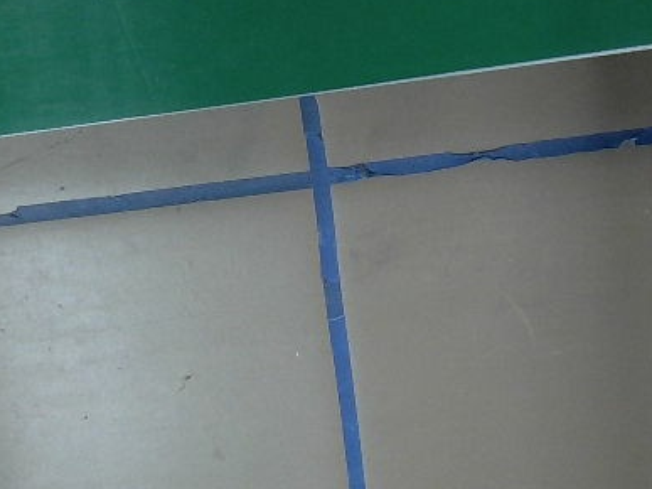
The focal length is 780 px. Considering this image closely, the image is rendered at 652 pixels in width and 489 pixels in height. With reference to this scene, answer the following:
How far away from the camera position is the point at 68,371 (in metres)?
0.473

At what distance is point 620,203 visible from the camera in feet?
1.488

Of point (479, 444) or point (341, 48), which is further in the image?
point (479, 444)

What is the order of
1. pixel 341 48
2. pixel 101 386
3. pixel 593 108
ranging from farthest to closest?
pixel 101 386
pixel 593 108
pixel 341 48

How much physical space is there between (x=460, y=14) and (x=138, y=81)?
153 mm

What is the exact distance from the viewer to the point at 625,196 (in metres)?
0.453

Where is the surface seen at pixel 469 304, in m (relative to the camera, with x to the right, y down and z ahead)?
(0.085, 0.036, 0.465)

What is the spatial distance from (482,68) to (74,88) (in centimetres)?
19.0

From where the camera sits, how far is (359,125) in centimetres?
44.5

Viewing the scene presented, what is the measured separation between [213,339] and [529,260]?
0.635 ft

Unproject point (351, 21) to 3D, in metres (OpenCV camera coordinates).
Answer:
(0.012, -0.103, 0.363)

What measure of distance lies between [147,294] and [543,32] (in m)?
0.262

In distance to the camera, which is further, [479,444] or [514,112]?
[479,444]

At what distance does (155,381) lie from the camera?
0.474 meters

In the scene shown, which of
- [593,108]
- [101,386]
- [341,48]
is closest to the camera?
[341,48]

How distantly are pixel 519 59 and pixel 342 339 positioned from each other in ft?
0.638

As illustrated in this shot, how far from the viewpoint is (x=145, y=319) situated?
46.6cm

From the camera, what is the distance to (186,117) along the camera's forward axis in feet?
1.456

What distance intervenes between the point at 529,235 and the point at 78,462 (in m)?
0.307

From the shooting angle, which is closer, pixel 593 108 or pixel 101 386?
pixel 593 108

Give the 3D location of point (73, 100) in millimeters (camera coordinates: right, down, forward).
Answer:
(-118, -67, 368)

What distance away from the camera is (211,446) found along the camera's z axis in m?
0.482

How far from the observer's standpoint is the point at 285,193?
45.2 cm
